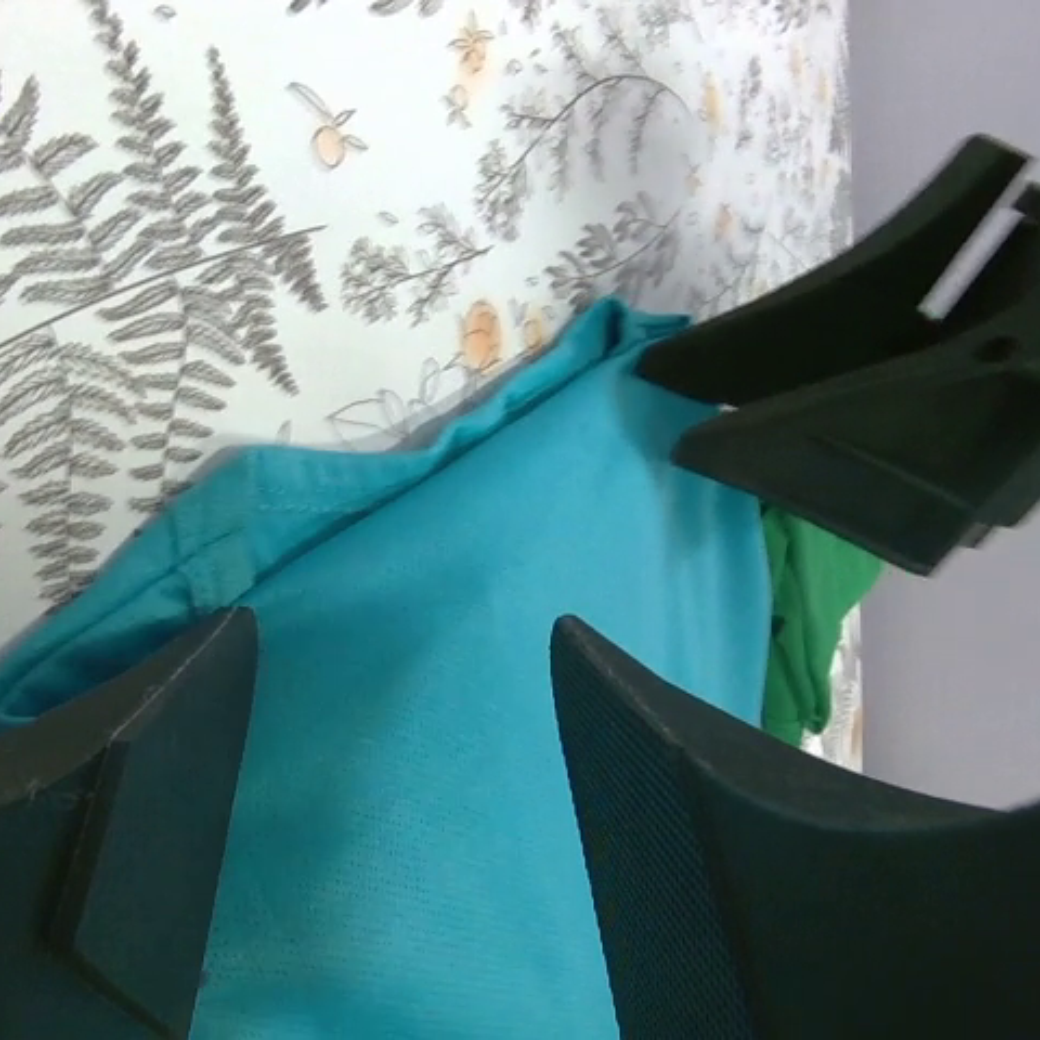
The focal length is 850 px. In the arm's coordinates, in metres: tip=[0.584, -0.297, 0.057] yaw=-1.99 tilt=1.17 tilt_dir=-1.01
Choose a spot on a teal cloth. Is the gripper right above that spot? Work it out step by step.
Teal cloth: at (404, 898)
Where the gripper would land: (322, 623)
Error right in the image: about 0.013 m
Error up in the image: about -0.053 m
Image right, in the arm's axes = (cos(yaw), sin(yaw)) = (cos(-1.99), sin(-1.99)) = (-0.407, -0.913)
Image up, in the arm's axes = (-sin(yaw), cos(yaw)) = (0.913, -0.407)
Move = error right * image right + error up * image up = 0.013 * (-0.407, -0.913) + (-0.053) * (0.913, -0.407) = (-0.054, 0.010) m
Target = tip + move = (0.584, -0.297) + (-0.054, 0.010) = (0.530, -0.287) m
Distance to move = sqrt((-0.054)^2 + 0.010^2) = 0.055 m
Lined up (within 0.02 m)? 0.055 >= 0.02, so no
